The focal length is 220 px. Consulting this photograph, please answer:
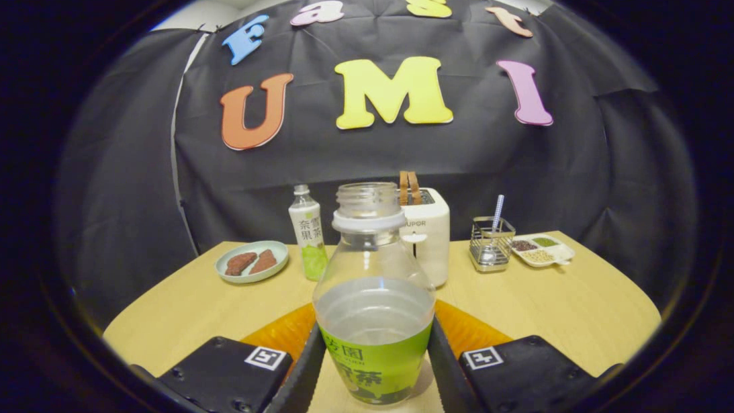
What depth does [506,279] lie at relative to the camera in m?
0.33

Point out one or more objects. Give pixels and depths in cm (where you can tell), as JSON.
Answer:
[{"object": "wooden counter", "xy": [567, 311]}, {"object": "wire holder", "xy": [490, 245]}, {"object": "toaster", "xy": [428, 240], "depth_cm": 31.9}, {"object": "snack tray", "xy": [542, 249], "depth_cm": 37.8}, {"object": "upright clear green-labelled capless bottle", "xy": [374, 297]}, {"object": "plate", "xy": [252, 262], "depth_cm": 49.0}]

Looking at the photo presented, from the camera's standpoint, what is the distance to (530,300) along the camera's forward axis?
252mm

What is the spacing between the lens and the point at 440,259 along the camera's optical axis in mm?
328

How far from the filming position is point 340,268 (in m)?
0.10

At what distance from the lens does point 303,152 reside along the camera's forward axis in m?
0.61

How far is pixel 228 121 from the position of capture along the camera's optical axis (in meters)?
0.61

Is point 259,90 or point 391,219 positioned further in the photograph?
point 259,90

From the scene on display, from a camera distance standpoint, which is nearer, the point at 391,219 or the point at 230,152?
the point at 391,219

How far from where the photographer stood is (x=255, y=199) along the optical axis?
0.65 meters

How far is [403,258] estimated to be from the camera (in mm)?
104

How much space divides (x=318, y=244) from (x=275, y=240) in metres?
0.35

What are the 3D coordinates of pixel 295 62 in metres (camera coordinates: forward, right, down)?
(0.548, -0.253, -0.569)

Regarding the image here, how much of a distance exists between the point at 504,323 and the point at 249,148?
0.83m

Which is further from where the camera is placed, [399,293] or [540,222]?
[540,222]

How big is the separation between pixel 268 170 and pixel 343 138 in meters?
0.26

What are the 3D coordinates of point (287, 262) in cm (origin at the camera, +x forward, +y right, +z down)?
(50.2, -20.1, 16.0)

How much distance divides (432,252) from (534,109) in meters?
0.66
